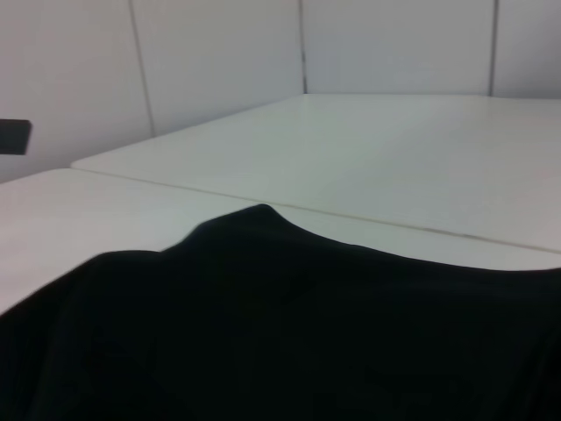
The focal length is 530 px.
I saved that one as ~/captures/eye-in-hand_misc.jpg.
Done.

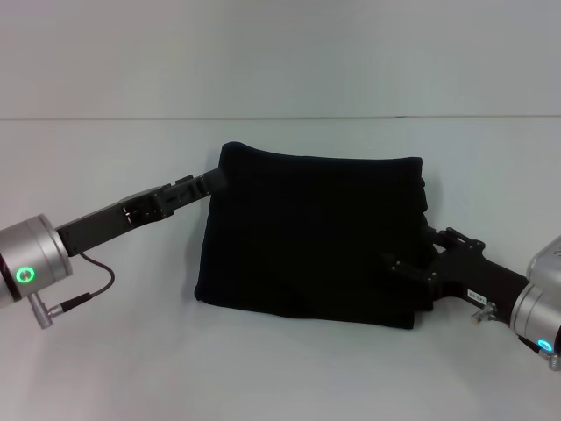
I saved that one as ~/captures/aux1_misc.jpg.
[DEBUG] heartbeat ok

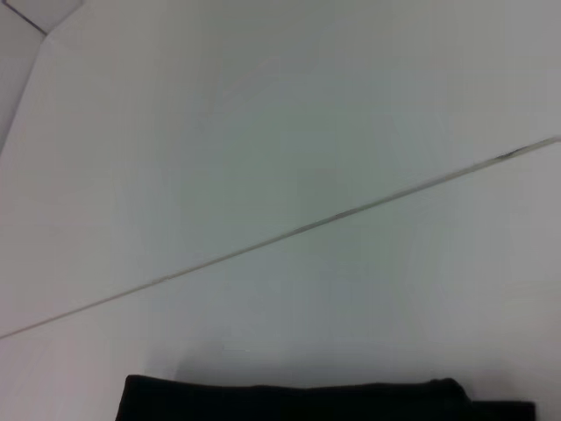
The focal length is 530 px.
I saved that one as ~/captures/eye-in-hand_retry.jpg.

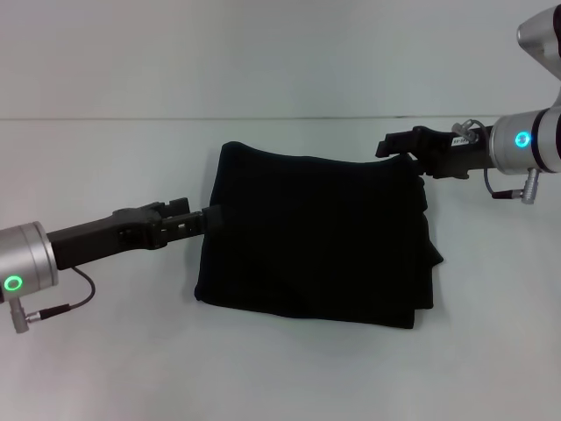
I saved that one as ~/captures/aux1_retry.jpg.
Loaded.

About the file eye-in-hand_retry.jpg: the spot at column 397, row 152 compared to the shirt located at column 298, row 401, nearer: shirt located at column 298, row 401
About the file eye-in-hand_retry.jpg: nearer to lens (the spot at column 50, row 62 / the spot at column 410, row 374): spot at column 410, row 374
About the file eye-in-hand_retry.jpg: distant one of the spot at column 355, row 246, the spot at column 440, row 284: spot at column 355, row 246
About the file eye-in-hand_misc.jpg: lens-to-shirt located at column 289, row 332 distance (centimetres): 30
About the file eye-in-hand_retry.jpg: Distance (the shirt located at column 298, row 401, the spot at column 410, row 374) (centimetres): 6
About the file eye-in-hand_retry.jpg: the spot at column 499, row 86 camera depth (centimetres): 31
